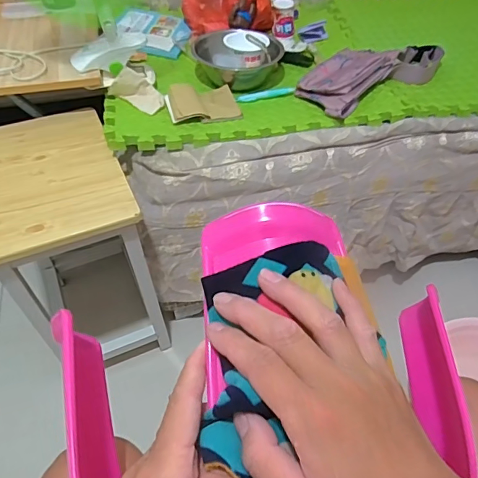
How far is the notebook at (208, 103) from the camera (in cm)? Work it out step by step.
Endpoints: (166, 104), (235, 100)
Actual span ~ 13.3 cm
Span in the image = sqrt((235 - 166)**2 + (104 - 100)**2) = 69 px
Focal length ~ 440 px
Depth = focal length * actual span / span in the image = 440 * 13.3 / 69 = 84.8 cm
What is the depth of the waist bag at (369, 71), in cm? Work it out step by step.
Endpoints: (307, 101), (433, 45)
Actual span ~ 29.9 cm
Span in the image = sqrt((433 - 307)**2 + (101 - 45)**2) = 138 px
Depth = focal length * actual span / span in the image = 440 * 29.9 / 138 = 95.3 cm
